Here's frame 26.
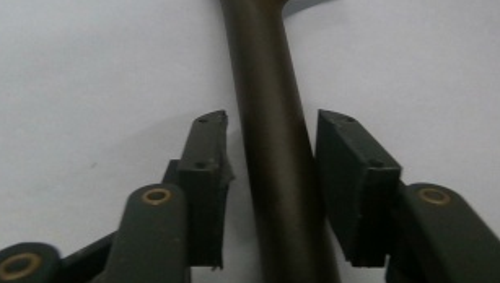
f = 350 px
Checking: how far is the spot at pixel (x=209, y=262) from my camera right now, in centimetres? roughly 7.3 centimetres
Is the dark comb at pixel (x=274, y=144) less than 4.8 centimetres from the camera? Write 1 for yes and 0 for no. 0
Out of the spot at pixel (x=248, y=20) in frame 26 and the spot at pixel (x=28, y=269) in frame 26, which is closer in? the spot at pixel (x=28, y=269) in frame 26
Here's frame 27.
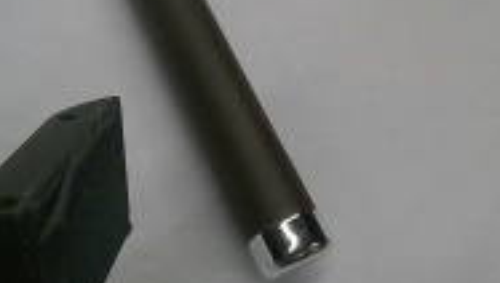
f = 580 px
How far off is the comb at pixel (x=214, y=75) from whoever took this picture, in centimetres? roughly 15.3 centimetres
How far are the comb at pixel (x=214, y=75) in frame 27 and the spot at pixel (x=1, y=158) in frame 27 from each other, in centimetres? roughly 5.7 centimetres
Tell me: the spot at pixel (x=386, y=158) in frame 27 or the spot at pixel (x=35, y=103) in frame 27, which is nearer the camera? the spot at pixel (x=35, y=103) in frame 27
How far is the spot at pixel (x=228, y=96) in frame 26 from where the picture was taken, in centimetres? roughly 11.9 centimetres
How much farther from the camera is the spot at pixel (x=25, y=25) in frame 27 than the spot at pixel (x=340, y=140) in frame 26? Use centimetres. 8.2 centimetres
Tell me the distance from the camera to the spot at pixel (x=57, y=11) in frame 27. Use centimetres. roughly 16.6 centimetres
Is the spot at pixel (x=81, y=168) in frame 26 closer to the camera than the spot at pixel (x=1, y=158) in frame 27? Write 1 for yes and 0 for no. 1
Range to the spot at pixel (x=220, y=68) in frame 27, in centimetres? roughly 15.5 centimetres
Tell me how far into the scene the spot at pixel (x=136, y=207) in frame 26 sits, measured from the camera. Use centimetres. roughly 6.3 centimetres
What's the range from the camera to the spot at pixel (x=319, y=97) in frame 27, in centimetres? roughly 18.1 centimetres
